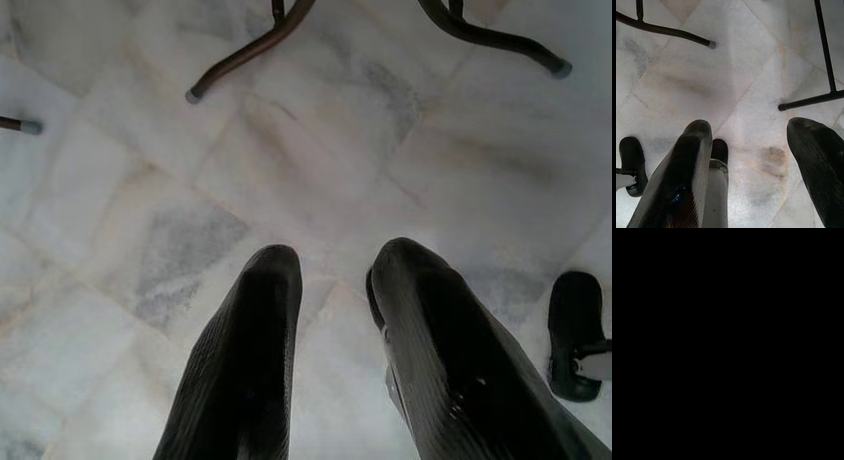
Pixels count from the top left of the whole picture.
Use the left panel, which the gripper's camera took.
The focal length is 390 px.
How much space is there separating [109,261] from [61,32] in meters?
0.534

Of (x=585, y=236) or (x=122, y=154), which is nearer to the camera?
(x=585, y=236)

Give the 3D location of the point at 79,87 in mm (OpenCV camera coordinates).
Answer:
(-491, -302, 819)

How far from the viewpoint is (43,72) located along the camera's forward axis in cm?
84.4

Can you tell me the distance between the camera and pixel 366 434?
25.48 inches

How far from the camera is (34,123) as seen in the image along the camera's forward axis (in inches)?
31.83

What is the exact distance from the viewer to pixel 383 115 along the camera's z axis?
26.73 inches

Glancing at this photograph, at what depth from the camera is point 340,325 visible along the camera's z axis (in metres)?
0.663

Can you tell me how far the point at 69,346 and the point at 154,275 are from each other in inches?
8.44

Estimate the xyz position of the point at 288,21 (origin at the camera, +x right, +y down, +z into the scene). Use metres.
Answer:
(-0.030, -0.281, 0.524)

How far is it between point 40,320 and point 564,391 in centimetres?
92.3

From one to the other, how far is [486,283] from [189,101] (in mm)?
622

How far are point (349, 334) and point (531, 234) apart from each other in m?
0.342

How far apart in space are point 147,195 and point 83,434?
453 mm

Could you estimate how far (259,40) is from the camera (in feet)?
1.873

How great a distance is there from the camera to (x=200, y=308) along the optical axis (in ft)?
2.302

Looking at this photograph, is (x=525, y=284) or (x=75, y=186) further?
(x=75, y=186)

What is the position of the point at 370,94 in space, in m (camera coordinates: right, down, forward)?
(0.103, -0.239, 0.685)

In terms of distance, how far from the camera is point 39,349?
739mm

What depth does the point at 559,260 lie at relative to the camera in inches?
25.00
